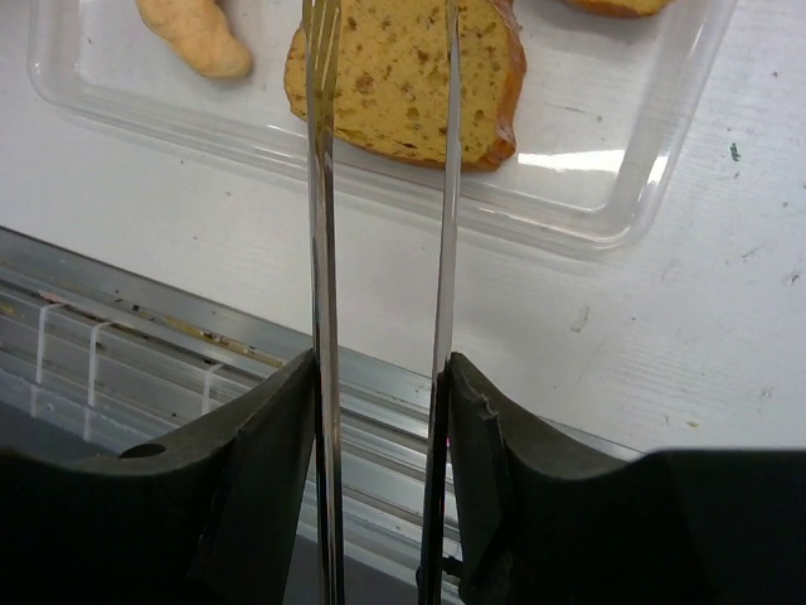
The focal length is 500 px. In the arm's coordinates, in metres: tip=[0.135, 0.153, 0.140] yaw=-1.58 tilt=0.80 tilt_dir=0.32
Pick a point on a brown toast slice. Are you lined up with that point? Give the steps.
Brown toast slice: at (403, 63)
Spot straight below the gripper: (465, 308)
Gap right in the picture ≈ -0.027 m
Gap up in the picture ≈ 0.121 m
Picture right, in the arm's axes = (cos(yaw), sin(yaw)) = (cos(-1.58), sin(-1.58)) = (-0.009, -1.000)
Picture up, in the arm's axes = (-sin(yaw), cos(yaw)) = (1.000, -0.009)
Move = gap right · picture right + gap up · picture up = -0.027 · (-0.009, -1.000) + 0.121 · (1.000, -0.009) = (0.121, 0.026) m
Goal = tip + move = (0.135, 0.153) + (0.121, 0.026) = (0.256, 0.179) m
Distance to move = √(0.121² + 0.026²) = 0.124 m
Lined up (within 0.02 m)? 0.124 ≥ 0.02, so no
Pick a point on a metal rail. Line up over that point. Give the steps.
Metal rail: at (151, 340)
Spot straight below the gripper: (465, 308)
Gap right in the picture ≈ -0.225 m
Gap up in the picture ≈ -0.036 m
Picture right, in the arm's axes = (cos(yaw), sin(yaw)) = (cos(-1.58), sin(-1.58)) = (-0.009, -1.000)
Picture up, in the arm's axes = (-sin(yaw), cos(yaw)) = (1.000, -0.009)
Move = gap right · picture right + gap up · picture up = -0.225 · (-0.009, -1.000) + (-0.036) · (1.000, -0.009) = (-0.034, 0.225) m
Goal = tip + move = (0.135, 0.153) + (-0.034, 0.225) = (0.101, 0.378) m
Distance to move = √((-0.034)² + 0.225²) = 0.228 m
Lined up before the move (within 0.02 m)? 0.228 ≥ 0.02, so no
